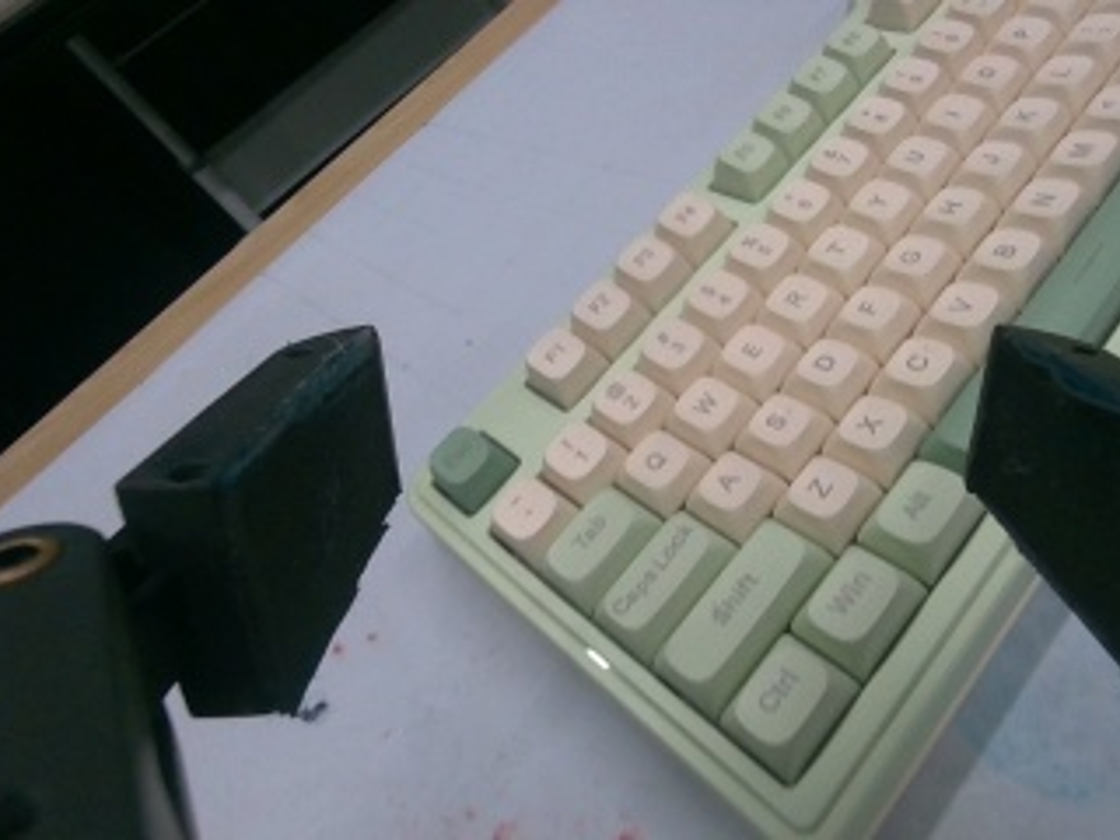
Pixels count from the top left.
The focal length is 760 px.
Trimming the picture from its left side, which would disappear sooner: the Ctrl key at (796,694) or the space bar?
the Ctrl key

Before grasping, the arm should get the keyboard at (1023,162) into the image centre. Should the camera yaw right or left?
right

If the Ctrl key at (796,694) and the space bar were accidentally swapped, on which side of the Ctrl key at (796,694) would the space bar then be, left or right?
left

